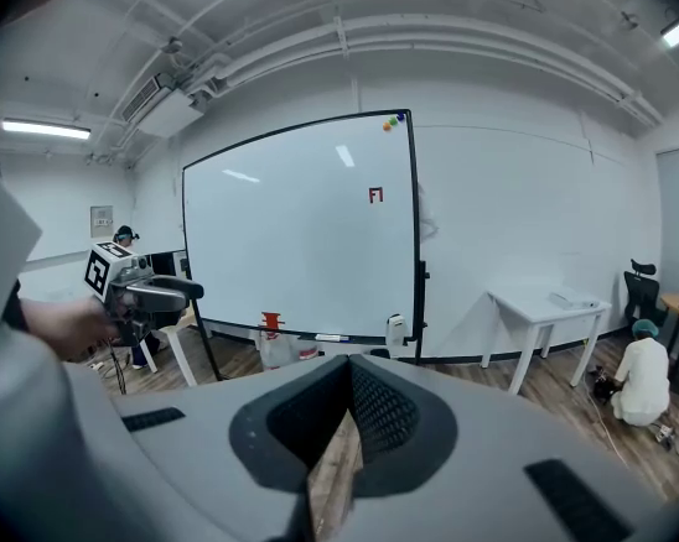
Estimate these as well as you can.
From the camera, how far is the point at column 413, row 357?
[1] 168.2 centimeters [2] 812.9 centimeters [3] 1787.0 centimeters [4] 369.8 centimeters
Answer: 1
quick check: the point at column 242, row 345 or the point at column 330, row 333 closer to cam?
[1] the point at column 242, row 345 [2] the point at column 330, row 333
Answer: 2
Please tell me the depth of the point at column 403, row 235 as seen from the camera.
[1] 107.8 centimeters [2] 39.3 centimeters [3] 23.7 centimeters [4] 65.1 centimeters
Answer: 4
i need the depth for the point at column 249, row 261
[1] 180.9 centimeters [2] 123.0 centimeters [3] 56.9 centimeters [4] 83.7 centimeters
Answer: 4
